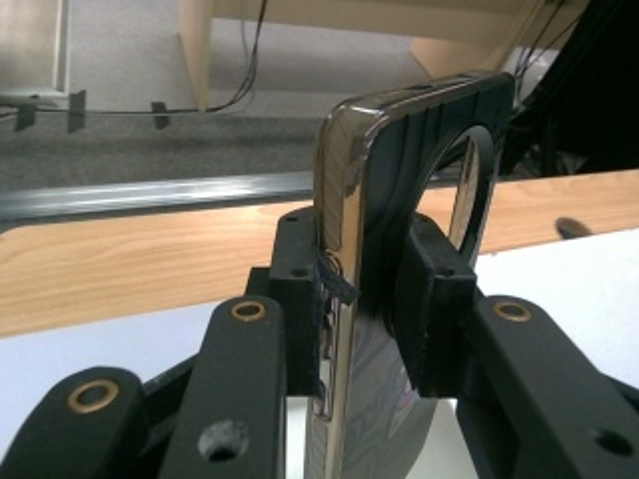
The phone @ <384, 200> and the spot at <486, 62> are 2.0 meters apart.
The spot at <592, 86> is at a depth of 1.4 meters.
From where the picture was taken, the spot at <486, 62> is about 1.8 meters away.
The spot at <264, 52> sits 1.9 meters from the camera.
